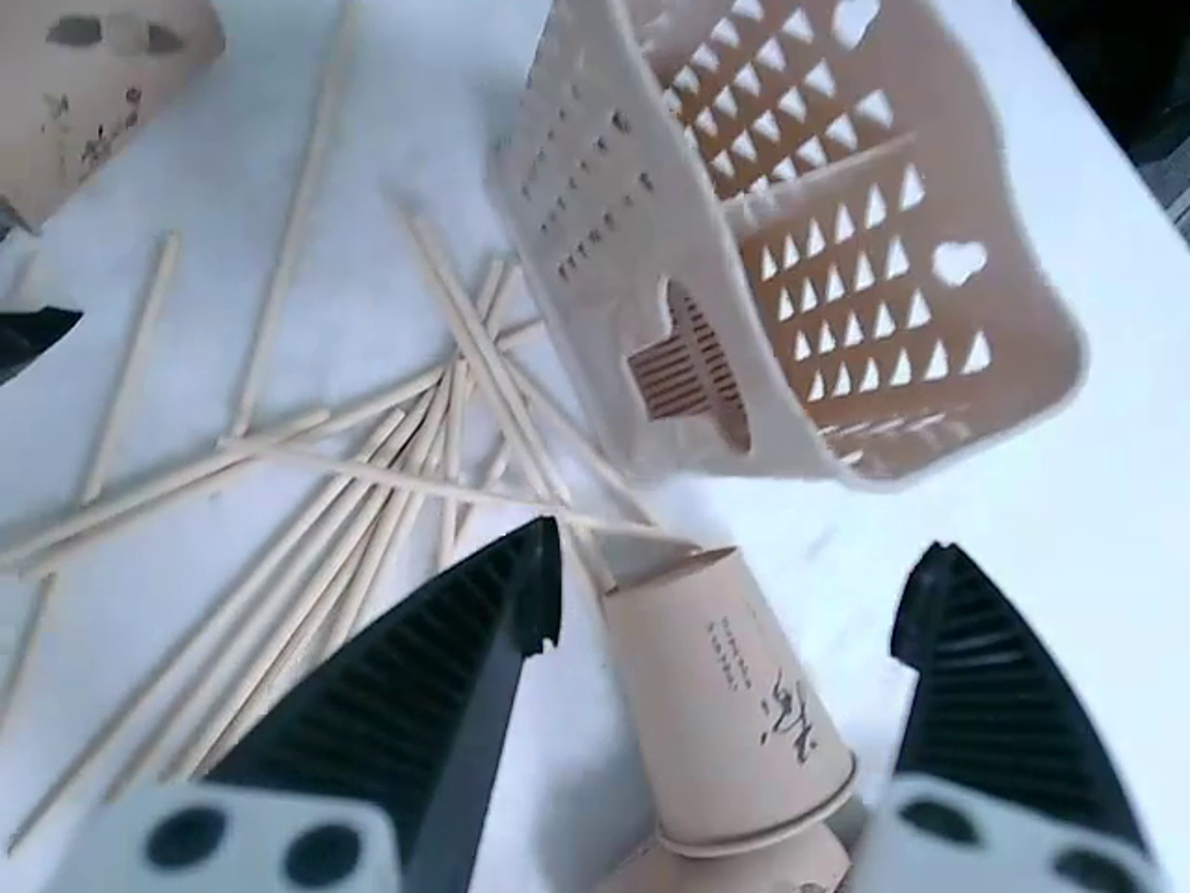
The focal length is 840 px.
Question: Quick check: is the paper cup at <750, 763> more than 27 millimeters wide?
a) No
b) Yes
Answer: b) Yes

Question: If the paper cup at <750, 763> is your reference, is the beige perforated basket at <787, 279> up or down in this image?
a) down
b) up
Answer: b) up

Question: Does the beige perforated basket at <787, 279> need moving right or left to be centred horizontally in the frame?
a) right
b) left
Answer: b) left

